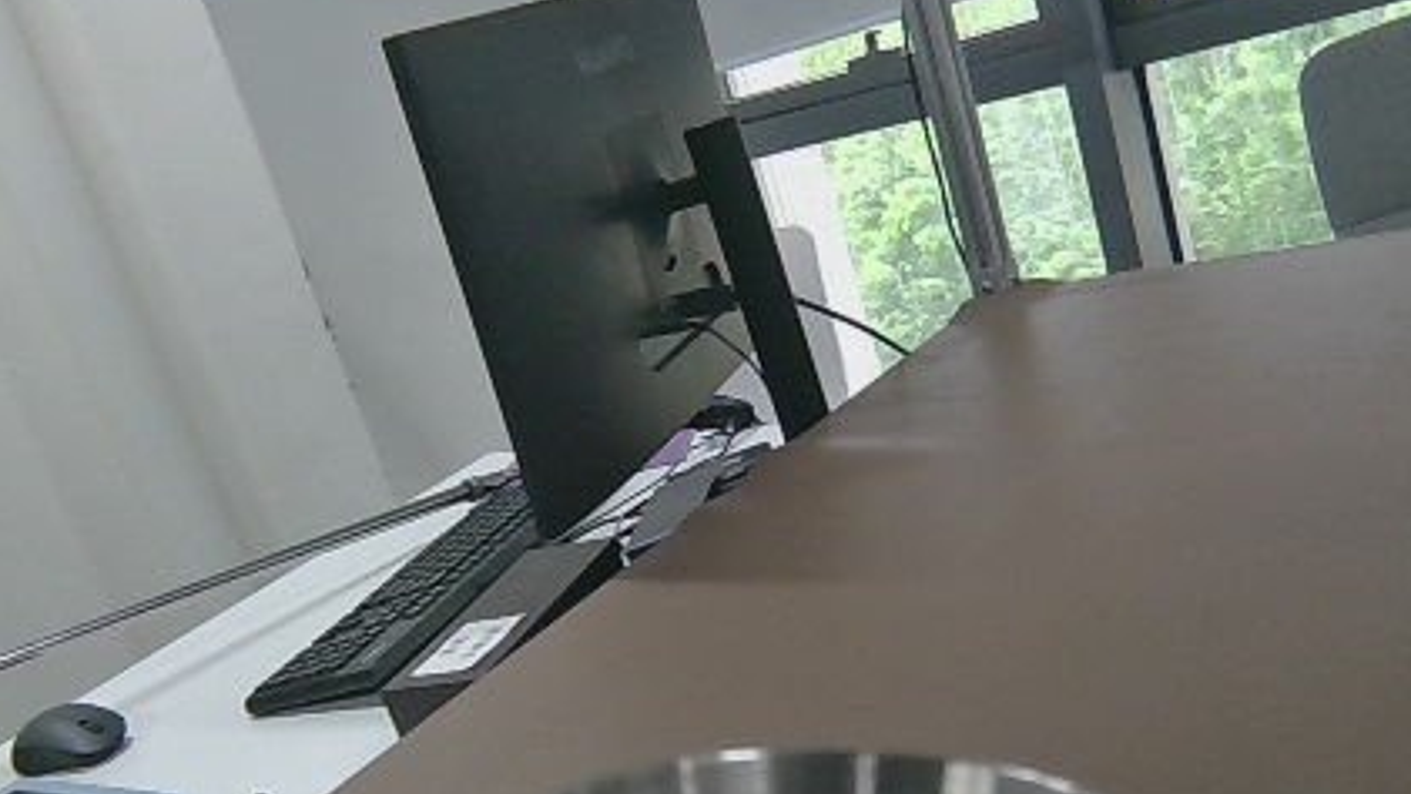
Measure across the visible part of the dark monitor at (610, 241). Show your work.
True span ≈ 31.0 cm
Edge pixels: (534, 6), (671, 430)
Apparent span = √((671 - 534)² + (430 - 6)²) = 446 px
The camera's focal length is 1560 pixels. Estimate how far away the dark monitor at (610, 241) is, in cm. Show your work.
Depth = focal length × true span / apparent span = 1560 × 31.0 / 446 = 108.4 cm
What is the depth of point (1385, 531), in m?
0.717
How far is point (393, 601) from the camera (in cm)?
134.1
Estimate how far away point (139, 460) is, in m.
2.608
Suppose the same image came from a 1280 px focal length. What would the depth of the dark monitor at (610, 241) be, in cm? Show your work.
Depth = focal length × true span / apparent span = 1280 × 31.0 / 446 = 89.0 cm
